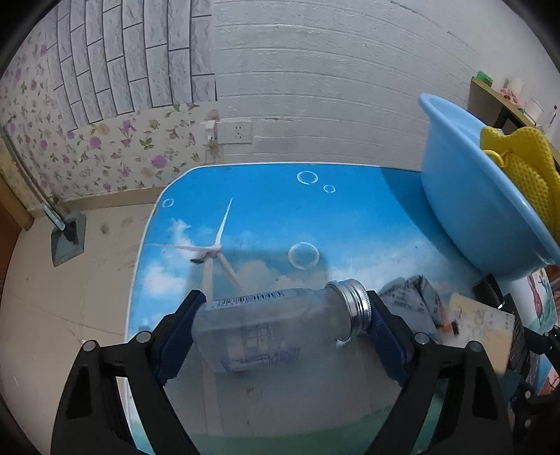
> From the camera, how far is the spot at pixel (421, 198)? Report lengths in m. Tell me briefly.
Roughly 0.190 meters.
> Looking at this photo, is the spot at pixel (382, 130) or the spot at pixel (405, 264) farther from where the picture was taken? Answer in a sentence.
The spot at pixel (382, 130) lies farther out.
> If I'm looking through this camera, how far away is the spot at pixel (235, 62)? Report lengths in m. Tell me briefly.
About 0.436 meters from the camera.
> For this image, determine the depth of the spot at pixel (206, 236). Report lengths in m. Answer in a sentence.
I'd estimate 0.149 meters.
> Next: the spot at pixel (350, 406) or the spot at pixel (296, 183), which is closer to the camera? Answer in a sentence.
I'd say the spot at pixel (350, 406).
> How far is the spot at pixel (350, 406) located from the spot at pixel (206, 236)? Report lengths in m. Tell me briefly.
approx 0.147 meters
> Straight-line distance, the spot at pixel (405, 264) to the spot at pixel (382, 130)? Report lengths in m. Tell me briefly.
0.688 meters
